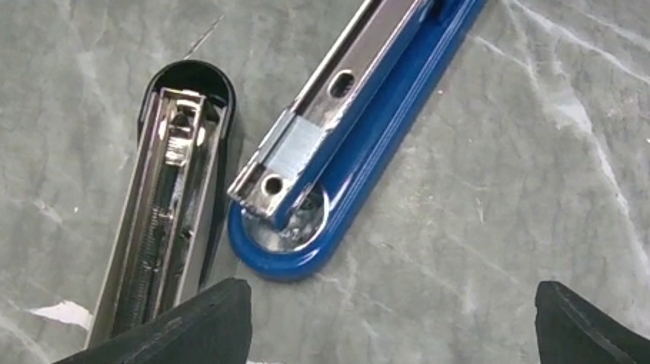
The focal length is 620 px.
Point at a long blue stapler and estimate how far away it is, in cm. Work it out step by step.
Location: (306, 179)
Edge pixels: (336, 40), (428, 96)
Size in the image = sqrt((428 - 336)^2 + (96 - 40)^2) = 108 px
True size ≈ 3.7 cm
Distance from the camera = focal length * true size / size in the image = 620 * 3.7 / 108 = 21.2 cm
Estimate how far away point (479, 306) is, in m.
0.214
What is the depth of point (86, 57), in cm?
21.2
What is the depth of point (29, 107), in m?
0.208
